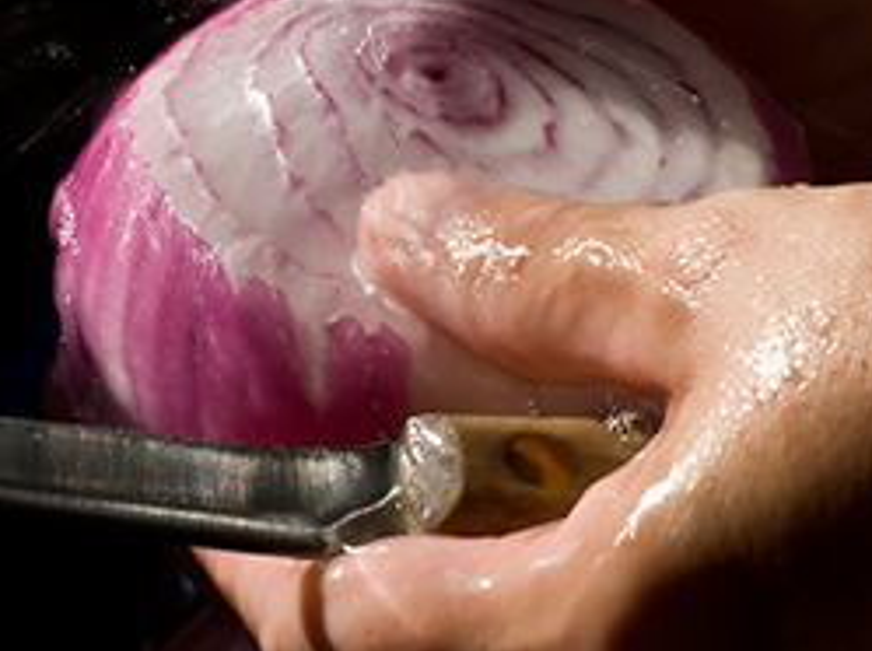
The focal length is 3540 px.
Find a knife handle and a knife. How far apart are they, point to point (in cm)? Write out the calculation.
Knife handle: pixel (506, 470), depth ≈ 52.9 cm
Knife: pixel (225, 470), depth ≈ 51.4 cm
Gap in the image plane ≈ 4.0 cm
Depth gap = 52.9 - 51.4 = 1.5 cm
Distance = √(gap in the image plane² + depth gap²) = √(4.0² + 1.5²) = 4.3 cm
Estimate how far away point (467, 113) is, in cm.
60.2
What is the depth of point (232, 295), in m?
0.567
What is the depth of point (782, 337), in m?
0.524
